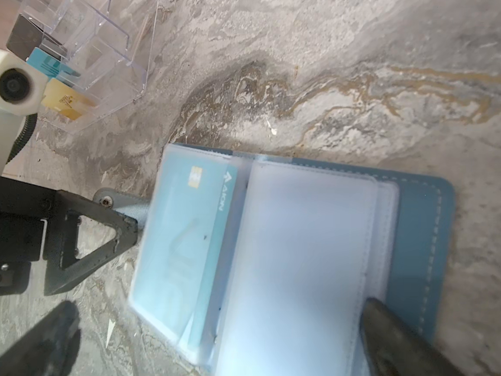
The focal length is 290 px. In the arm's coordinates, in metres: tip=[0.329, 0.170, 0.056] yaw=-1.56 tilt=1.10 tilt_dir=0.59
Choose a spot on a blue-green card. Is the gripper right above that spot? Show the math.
Blue-green card: pixel (182, 251)
Where the gripper would land: (272, 306)
Error right in the picture ≈ -0.056 m
Error up in the picture ≈ 0.022 m
Picture right, in the arm's axes = (cos(yaw), sin(yaw)) = (cos(-1.56), sin(-1.56)) = (0.011, -1.000)
Picture up, in the arm's axes = (-sin(yaw), cos(yaw)) = (1.000, 0.011)
Move = error right * picture right + error up * picture up = -0.056 * (0.011, -1.000) + 0.022 * (1.000, 0.011) = (0.021, 0.056) m
New position = tip + move = (0.329, 0.170) + (0.021, 0.056) = (0.350, 0.226) m
Distance to move = sqrt(0.021^2 + 0.056^2) = 0.060 m
Lined up (within 0.02 m)? 0.060 >= 0.02, so no
